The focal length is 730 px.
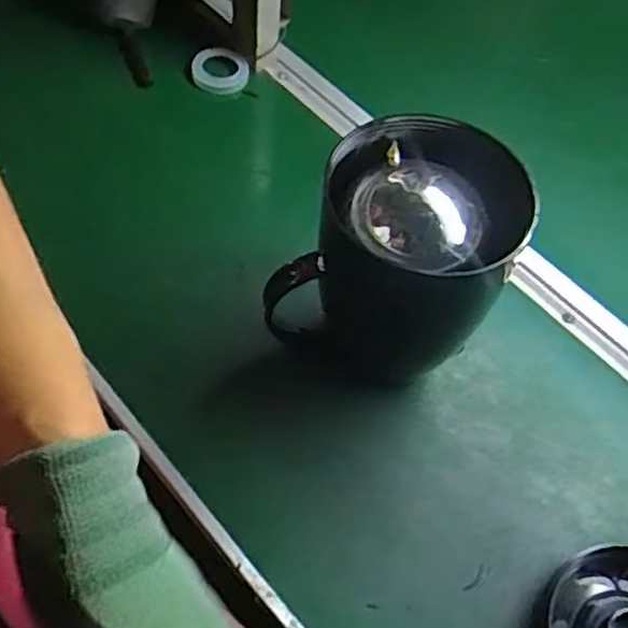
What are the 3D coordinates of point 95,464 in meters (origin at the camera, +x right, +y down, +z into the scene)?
(-0.076, 0.052, 0.259)

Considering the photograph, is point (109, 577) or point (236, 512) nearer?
point (109, 577)

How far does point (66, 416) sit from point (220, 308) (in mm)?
333

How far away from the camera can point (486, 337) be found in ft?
2.006

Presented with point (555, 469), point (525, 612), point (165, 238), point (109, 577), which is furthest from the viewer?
point (165, 238)

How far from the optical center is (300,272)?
501mm

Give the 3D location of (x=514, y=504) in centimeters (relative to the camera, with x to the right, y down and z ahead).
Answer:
(14.7, 14.0, 53.7)

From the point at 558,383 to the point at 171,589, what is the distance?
0.421 meters

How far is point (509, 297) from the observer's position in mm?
630

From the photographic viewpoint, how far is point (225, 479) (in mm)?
525

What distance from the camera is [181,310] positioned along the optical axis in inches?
23.81

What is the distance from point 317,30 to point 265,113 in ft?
1.877

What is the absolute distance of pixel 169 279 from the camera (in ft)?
2.064

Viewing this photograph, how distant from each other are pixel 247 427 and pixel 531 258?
0.282 meters

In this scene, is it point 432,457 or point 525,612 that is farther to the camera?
point 432,457

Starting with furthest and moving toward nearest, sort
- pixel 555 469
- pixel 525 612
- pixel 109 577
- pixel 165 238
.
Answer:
pixel 165 238 → pixel 555 469 → pixel 525 612 → pixel 109 577

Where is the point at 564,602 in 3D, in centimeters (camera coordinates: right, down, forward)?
(16.9, 19.5, 49.6)

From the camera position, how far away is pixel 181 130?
76.1 cm

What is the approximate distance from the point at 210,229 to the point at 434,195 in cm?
29.8

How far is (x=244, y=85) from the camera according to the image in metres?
0.754

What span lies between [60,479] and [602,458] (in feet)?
1.450

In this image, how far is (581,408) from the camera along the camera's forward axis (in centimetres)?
58.7

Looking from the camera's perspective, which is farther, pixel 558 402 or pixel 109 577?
pixel 558 402
